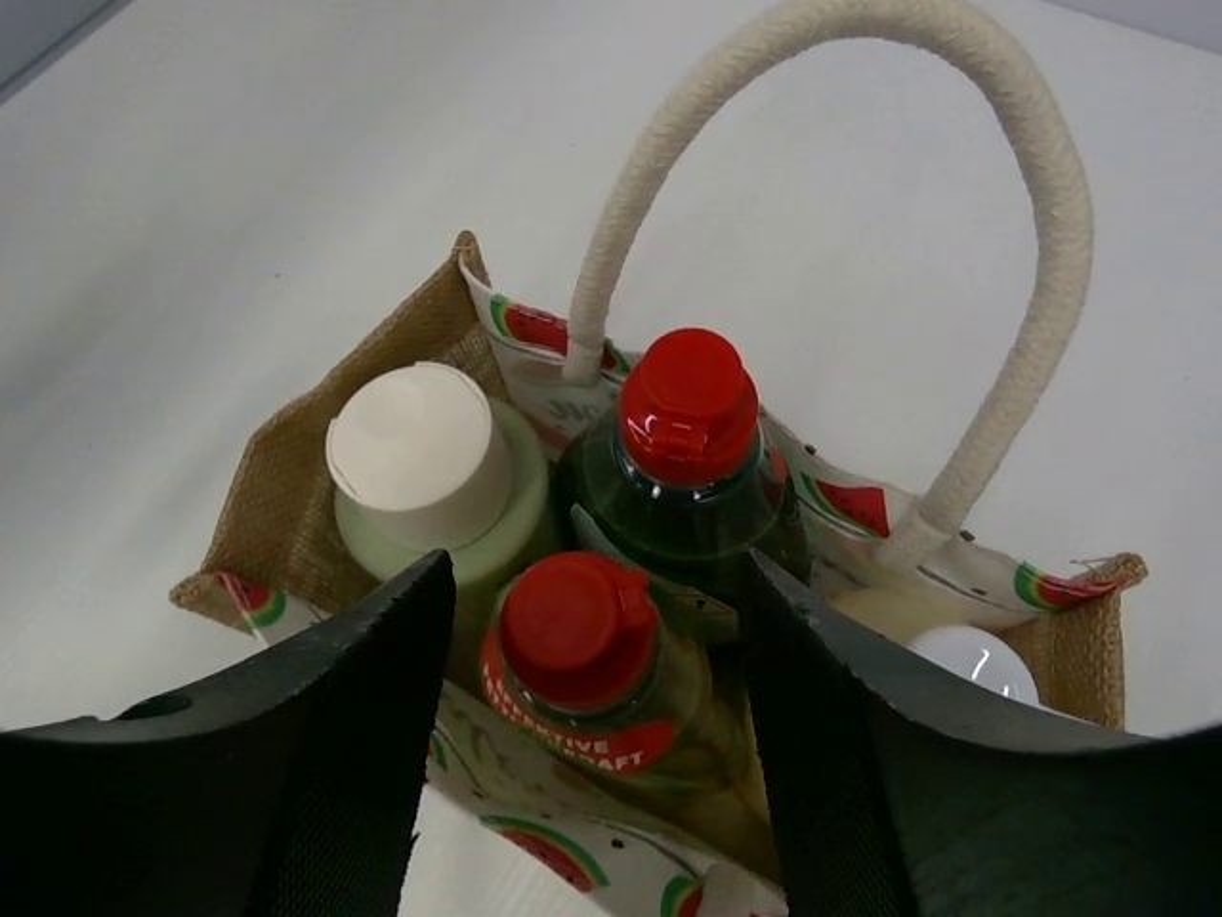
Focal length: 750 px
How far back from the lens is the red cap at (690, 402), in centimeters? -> 15.2 cm
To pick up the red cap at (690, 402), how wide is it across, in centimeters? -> 3.0 cm
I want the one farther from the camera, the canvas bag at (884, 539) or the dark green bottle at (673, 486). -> The canvas bag
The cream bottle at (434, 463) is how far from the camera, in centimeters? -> 20.3 cm
